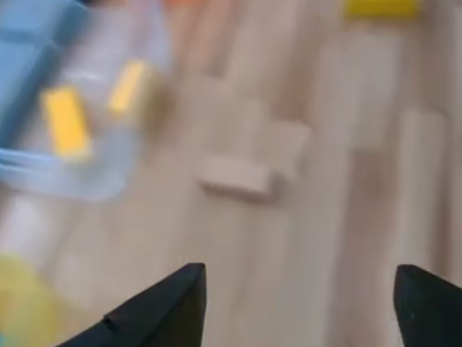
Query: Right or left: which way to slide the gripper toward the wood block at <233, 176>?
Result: Should be left.
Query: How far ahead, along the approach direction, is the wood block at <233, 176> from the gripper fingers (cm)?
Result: I'd say 26.7 cm.
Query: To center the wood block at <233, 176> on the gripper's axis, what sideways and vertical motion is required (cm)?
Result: The gripper should go 4.1 cm left and 4.8 cm down.
